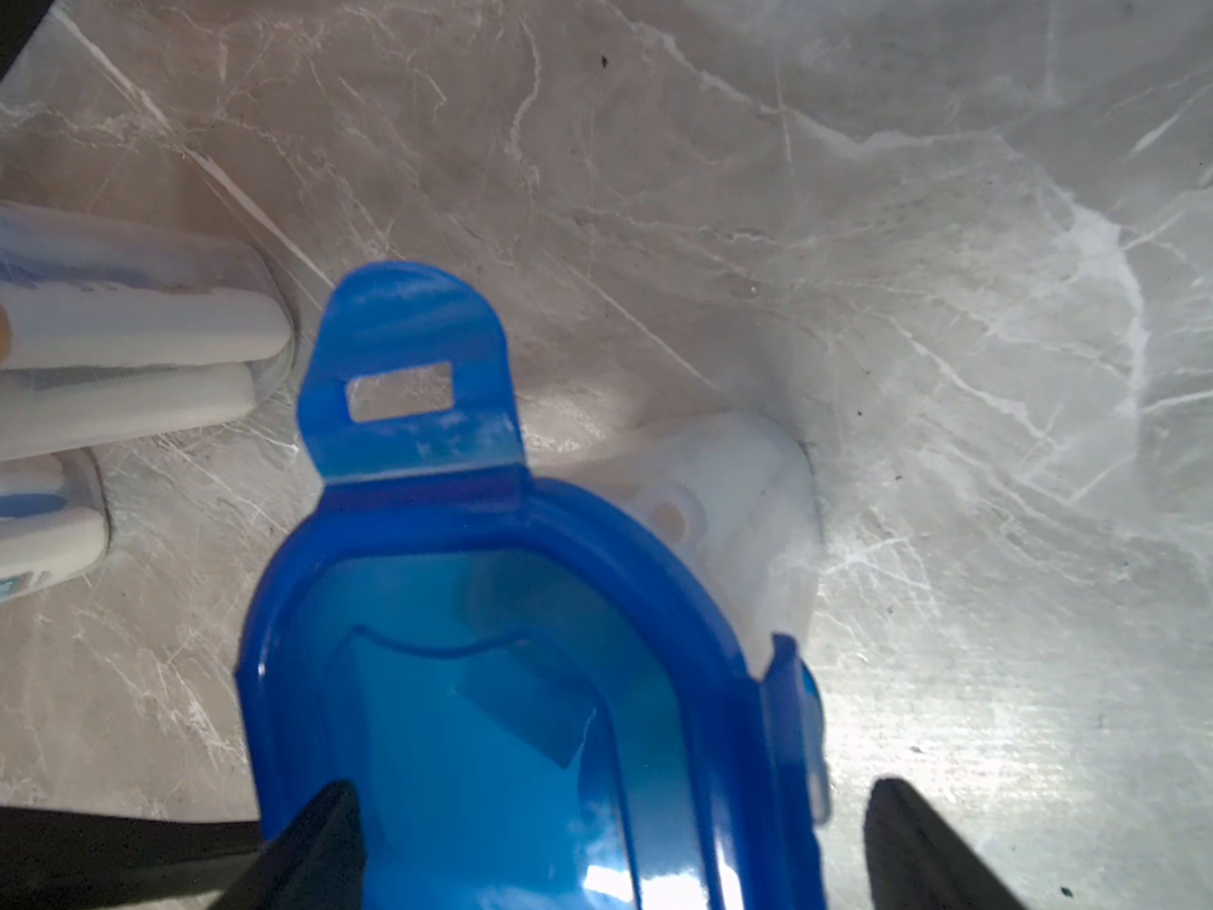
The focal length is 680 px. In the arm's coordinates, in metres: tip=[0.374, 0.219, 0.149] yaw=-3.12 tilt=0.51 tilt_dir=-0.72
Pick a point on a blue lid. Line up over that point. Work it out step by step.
Blue lid: pixel (559, 909)
Spot straight below the gripper: (620, 816)
Error right in the picture ≈ -0.007 m
Error up in the picture ≈ -0.013 m
Picture right, in the arm's axes = (cos(yaw), sin(yaw)) = (cos(-3.12), sin(-3.12)) = (-1.000, -0.022)
Picture up, in the arm's axes = (-sin(yaw), cos(yaw)) = (0.022, -1.000)
Move = error right × picture right + error up × picture up = -0.007 × (-1.000, -0.022) + (-0.013) × (0.022, -1.000) = (0.007, 0.013) m
New position = tip + move = (0.374, 0.219) + (0.007, 0.013) = (0.381, 0.232) m
Length of the move = √(0.007² + 0.013²) = 0.015 m
Already lined up (within 0.02 m)? 0.015 < 0.02, so yes
